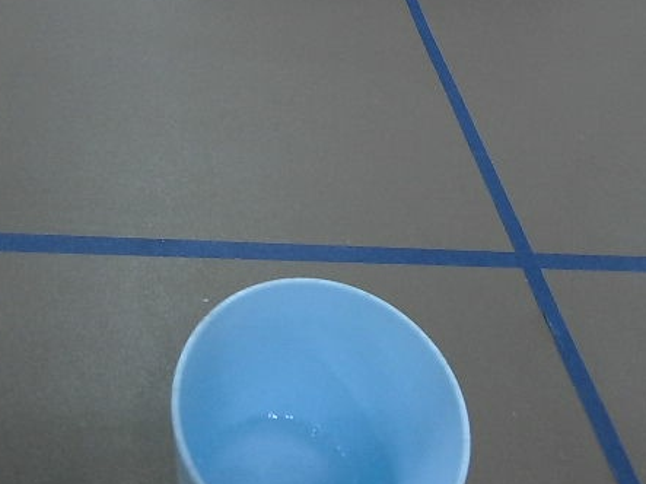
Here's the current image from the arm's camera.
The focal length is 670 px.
farther object (the point at (225, 168) | the point at (617, 147)): the point at (617, 147)
Distance (the point at (225, 168), the point at (518, 209)): 150 millimetres
deeper object, the point at (623, 126) vs the point at (518, 209): the point at (623, 126)
nearer of the point at (559, 24) and the point at (417, 378): the point at (417, 378)
range to the point at (492, 56): 447 millimetres
the point at (417, 378)–the point at (492, 56) distance: 312 millimetres
